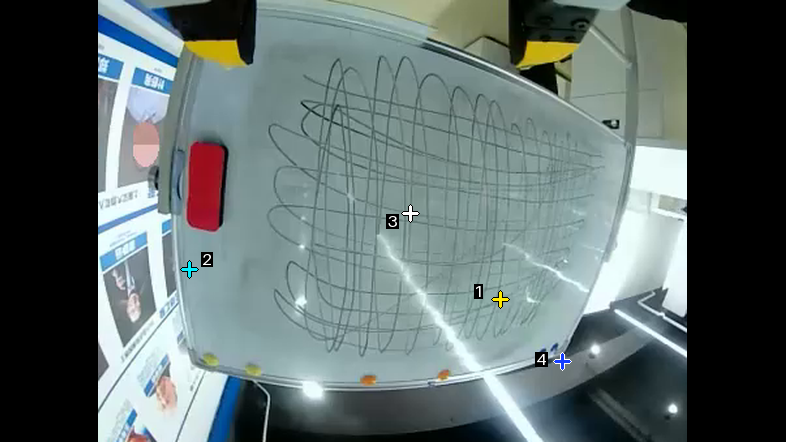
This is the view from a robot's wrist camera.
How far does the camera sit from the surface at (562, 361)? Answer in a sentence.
It's 91.9 inches away.
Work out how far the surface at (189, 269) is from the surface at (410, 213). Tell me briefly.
Around 13.3 inches.
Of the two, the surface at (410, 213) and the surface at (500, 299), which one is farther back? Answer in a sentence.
My answer is the surface at (500, 299).
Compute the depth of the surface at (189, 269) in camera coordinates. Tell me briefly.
Estimated at 12.6 inches.
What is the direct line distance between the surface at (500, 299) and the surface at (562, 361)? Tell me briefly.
approx 115.0 inches
